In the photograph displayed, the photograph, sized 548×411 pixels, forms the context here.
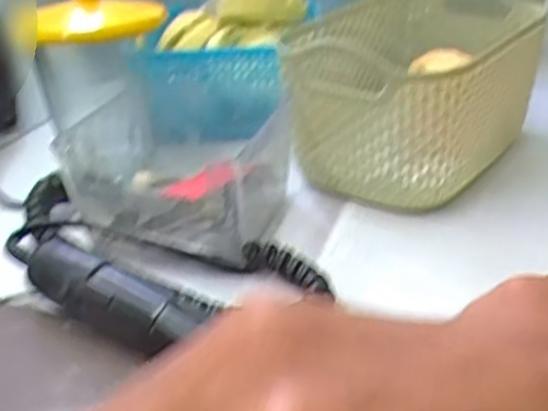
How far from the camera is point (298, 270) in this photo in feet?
1.041

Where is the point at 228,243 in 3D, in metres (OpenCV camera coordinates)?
(-0.022, 0.018, 0.339)

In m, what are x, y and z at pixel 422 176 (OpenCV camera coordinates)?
(0.076, -0.015, 0.356)

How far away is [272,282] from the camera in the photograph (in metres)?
0.319

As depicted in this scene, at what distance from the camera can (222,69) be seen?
1.485 ft

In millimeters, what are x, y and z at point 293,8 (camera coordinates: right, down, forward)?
(14, -139, 496)

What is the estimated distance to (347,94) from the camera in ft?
1.157

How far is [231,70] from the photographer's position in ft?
1.482

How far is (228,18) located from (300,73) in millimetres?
170

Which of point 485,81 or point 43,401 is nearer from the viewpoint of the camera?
point 43,401

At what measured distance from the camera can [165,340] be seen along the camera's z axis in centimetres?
26.9

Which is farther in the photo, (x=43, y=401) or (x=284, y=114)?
(x=284, y=114)

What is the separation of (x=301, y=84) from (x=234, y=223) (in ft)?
0.287

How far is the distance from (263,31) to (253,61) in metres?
0.059

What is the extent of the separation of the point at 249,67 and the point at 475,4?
16.7cm

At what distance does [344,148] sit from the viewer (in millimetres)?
373

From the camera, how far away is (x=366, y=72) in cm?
33.7

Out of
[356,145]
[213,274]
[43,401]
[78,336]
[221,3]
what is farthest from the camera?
[221,3]

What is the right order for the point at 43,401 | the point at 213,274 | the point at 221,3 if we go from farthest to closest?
the point at 221,3, the point at 213,274, the point at 43,401

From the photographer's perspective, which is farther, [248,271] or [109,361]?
[248,271]

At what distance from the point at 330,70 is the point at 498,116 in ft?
0.369

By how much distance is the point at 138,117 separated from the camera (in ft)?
1.344

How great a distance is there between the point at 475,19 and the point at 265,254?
0.962ft
